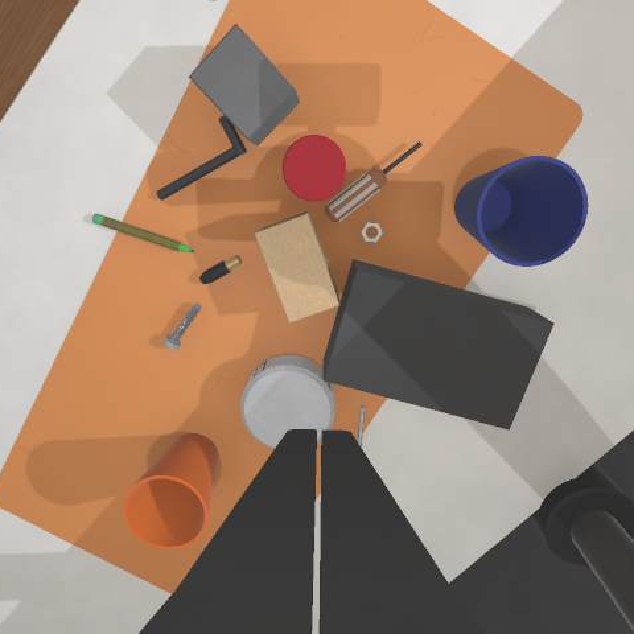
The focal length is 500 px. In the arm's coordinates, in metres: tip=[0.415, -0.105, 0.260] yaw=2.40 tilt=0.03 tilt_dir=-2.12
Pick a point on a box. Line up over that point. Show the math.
Box: at (297, 267)
Spot straight below the gripper: (324, 246)
Gap right in the picture ≈ -0.021 m
Gap up in the picture ≈ -0.011 m
Picture right, in the arm's axes = (cos(yaw), sin(yaw)) = (cos(2.40), sin(2.40)) = (-0.737, 0.675)
Picture up, in the arm's axes = (-sin(yaw), cos(yaw)) = (-0.675, -0.737)
Move = gap right · picture right + gap up · picture up = -0.021 · (-0.737, 0.675) + (-0.011) · (-0.675, -0.737) = (0.023, -0.006) m
New position = tip + move = (0.415, -0.105) + (0.023, -0.006) = (0.438, -0.111) m
Distance to move = √(0.023² + (-0.006)²) = 0.024 m
Lined up to begin with (within 0.02 m)? 0.024 ≥ 0.02, so no
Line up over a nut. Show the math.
Nut: at (378, 234)
Spot straight below the gripper: (324, 246)
Gap right in the picture ≈ 0.047 m
Gap up in the picture ≈ 0.011 m
Picture right, in the arm's axes = (cos(yaw), sin(yaw)) = (cos(2.40), sin(2.40)) = (-0.737, 0.675)
Picture up, in the arm's axes = (-sin(yaw), cos(yaw)) = (-0.675, -0.737)
Move = gap right · picture right + gap up · picture up = 0.047 · (-0.737, 0.675) + 0.011 · (-0.675, -0.737) = (-0.042, 0.024) m
New position = tip + move = (0.415, -0.105) + (-0.042, 0.024) = (0.373, -0.081) m
Distance to move = √((-0.042)² + 0.024²) = 0.048 m
Lined up to begin with (within 0.02 m)? 0.048 ≥ 0.02, so no
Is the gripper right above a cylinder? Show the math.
Cylinder: at (313, 168)
Spot straight below the gripper: (324, 246)
Gap right in the picture ≈ -0.008 m
Gap up in the picture ≈ 0.063 m
Picture right, in the arm's axes = (cos(yaw), sin(yaw)) = (cos(2.40), sin(2.40)) = (-0.737, 0.675)
Picture up, in the arm's axes = (-sin(yaw), cos(yaw)) = (-0.675, -0.737)
Move = gap right · picture right + gap up · picture up = -0.008 · (-0.737, 0.675) + 0.063 · (-0.675, -0.737) = (-0.037, -0.052) m
New position = tip + move = (0.415, -0.105) + (-0.037, -0.052) = (0.378, -0.157) m
Distance to move = √((-0.037)² + (-0.052)²) = 0.064 m
Lined up (within 0.02 m)? 0.064 ≥ 0.02, so no
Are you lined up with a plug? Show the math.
Plug: at (219, 270)
Spot straight below the gripper: (324, 246)
Gap right in the picture ≈ -0.091 m
Gap up in the picture ≈ -0.021 m
Picture right, in the arm's axes = (cos(yaw), sin(yaw)) = (cos(2.40), sin(2.40)) = (-0.737, 0.675)
Picture up, in the arm's axes = (-sin(yaw), cos(yaw)) = (-0.675, -0.737)
Move = gap right · picture right + gap up · picture up = -0.091 · (-0.737, 0.675) + (-0.021) · (-0.675, -0.737) = (0.081, -0.046) m
New position = tip + move = (0.415, -0.105) + (0.081, -0.046) = (0.496, -0.151) m
Distance to move = √(0.081² + (-0.046)²) = 0.093 m
Lined up (within 0.02 m)? 0.093 ≥ 0.02, so no
